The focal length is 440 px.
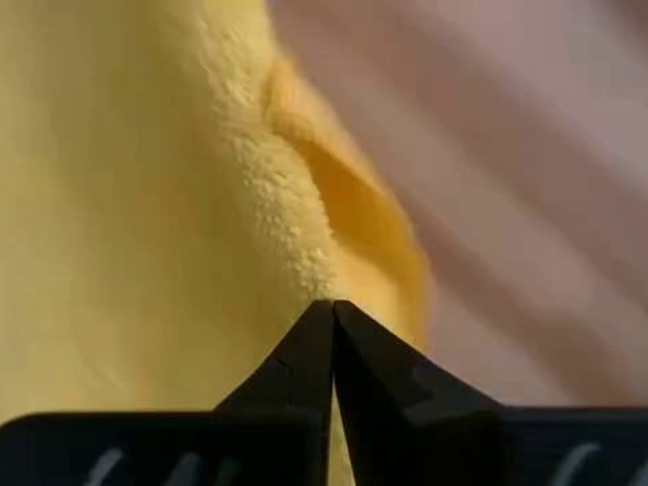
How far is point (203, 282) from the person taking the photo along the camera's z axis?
0.523ft

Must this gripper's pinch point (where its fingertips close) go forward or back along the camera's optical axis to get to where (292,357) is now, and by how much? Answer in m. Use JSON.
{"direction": "back", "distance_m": 0.036}

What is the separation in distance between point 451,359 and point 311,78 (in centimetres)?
12.0

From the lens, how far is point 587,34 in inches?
6.68

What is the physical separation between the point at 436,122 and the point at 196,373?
13.0cm

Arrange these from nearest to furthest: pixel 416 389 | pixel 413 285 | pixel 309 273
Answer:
pixel 416 389
pixel 309 273
pixel 413 285

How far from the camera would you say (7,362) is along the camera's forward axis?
6.15 inches

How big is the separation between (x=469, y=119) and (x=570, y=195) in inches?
1.95

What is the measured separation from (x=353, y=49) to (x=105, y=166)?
0.329 ft

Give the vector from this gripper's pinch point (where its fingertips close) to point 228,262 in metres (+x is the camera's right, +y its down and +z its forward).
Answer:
(-0.037, -0.012, 0.046)

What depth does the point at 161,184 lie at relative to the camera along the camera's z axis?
15.6 cm

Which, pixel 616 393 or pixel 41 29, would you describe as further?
pixel 616 393

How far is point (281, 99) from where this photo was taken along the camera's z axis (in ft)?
0.47

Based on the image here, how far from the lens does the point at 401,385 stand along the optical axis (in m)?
0.07

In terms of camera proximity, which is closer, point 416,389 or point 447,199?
point 416,389

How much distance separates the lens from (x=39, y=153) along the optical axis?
0.15 meters

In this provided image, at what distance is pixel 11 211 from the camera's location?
0.15m

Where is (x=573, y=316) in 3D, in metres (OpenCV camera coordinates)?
(0.098, 0.029, 0.179)

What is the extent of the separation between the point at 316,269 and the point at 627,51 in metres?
0.14

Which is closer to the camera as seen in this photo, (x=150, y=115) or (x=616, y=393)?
(x=150, y=115)

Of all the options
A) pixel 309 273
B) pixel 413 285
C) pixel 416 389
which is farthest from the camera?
pixel 413 285

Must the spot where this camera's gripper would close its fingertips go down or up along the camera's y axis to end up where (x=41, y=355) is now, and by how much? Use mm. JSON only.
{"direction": "down", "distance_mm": 24}

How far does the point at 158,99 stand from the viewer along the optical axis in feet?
0.49

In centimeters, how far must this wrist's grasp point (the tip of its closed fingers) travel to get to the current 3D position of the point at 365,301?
4.5

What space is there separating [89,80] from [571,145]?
18.0 centimetres

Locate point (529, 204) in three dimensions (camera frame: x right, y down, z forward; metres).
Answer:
(0.078, -0.015, 0.173)

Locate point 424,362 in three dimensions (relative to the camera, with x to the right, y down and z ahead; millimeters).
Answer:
(17, 20, 74)
